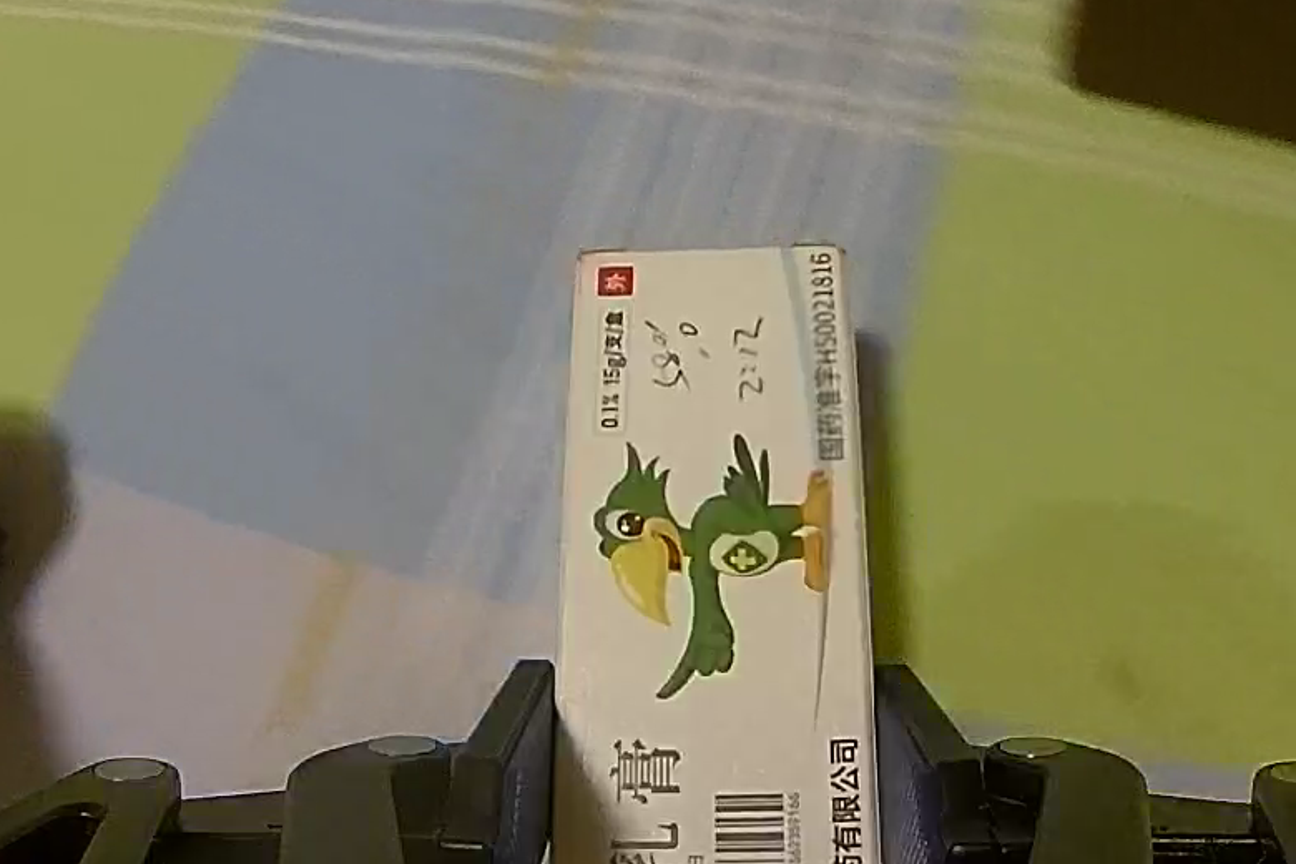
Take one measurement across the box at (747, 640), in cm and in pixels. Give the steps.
Real size ≈ 3.5 cm
Edges: (558, 644), (868, 639)
Size in the image = √((868 - 558)² + (644 - 639)²) = 310 px
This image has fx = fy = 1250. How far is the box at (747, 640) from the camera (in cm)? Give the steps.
Distance = focal length × real size / size in the image = 1250 × 3.5 / 310 = 14.1 cm
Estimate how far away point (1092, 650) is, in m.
0.172
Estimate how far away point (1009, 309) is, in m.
0.198
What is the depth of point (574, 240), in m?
0.213
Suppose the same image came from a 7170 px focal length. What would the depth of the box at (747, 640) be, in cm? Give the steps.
Distance = focal length × real size / size in the image = 7170 × 3.5 / 310 = 81.0 cm
